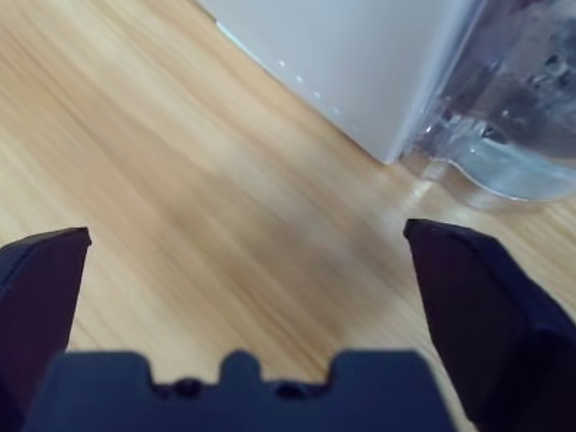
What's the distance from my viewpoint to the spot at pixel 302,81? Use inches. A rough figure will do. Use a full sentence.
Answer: Seen from the camera, the spot at pixel 302,81 lies at a depth of 9 inches.
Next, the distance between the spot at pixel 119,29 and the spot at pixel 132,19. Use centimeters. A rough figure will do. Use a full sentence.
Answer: As the crow flies, the spot at pixel 119,29 to the spot at pixel 132,19 is 1 centimeter.
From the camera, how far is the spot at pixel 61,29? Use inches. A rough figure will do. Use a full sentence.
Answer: Looking through the camera, the spot at pixel 61,29 is about 10 inches away.
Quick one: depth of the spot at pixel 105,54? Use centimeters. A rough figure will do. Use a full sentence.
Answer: The spot at pixel 105,54 is at a depth of 25 centimeters.
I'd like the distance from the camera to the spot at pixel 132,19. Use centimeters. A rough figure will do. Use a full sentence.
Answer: From where the picture was taken, the spot at pixel 132,19 is about 26 centimeters away.
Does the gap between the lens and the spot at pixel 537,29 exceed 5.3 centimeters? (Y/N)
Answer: Y.
